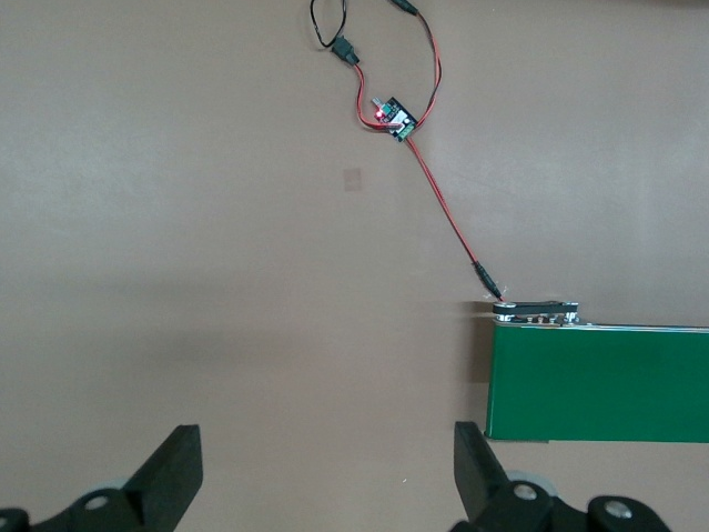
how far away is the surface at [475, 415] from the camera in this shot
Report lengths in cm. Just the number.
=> 61.7
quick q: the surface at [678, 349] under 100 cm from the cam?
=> Yes
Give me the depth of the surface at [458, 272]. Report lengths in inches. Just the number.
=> 23.4
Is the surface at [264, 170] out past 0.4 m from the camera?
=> Yes
